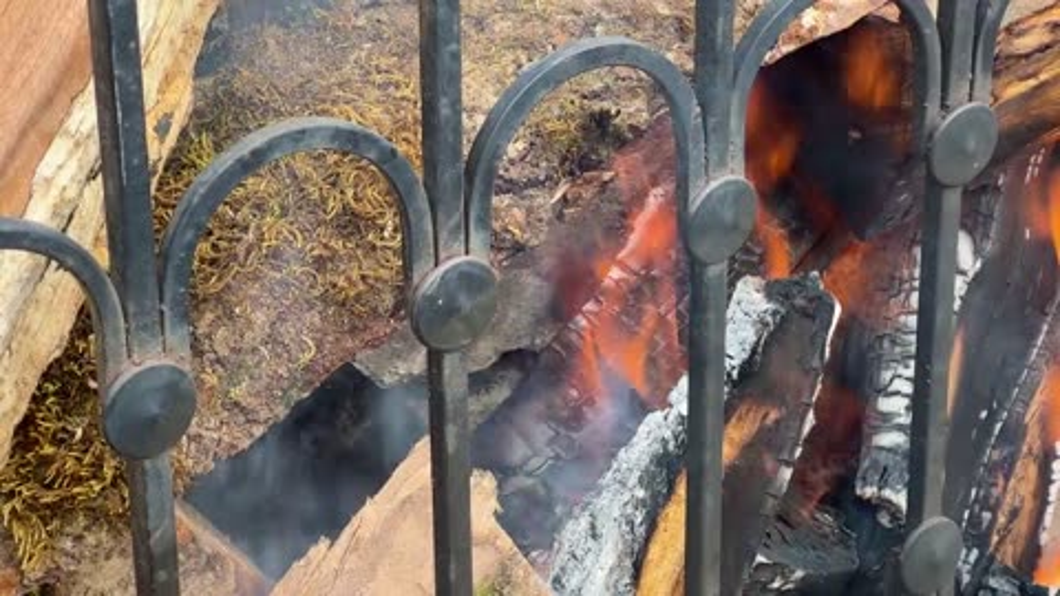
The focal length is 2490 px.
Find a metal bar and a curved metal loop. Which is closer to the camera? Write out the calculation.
Metal bar: at (935, 352), depth: about 114.6 cm
Curved metal loop: at (252, 162), depth: about 95.3 cm
Compare the depths: 95.3 < 114.6
Answer: curved metal loop
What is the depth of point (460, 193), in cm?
99.8
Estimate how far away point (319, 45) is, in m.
1.243
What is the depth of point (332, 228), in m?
1.176
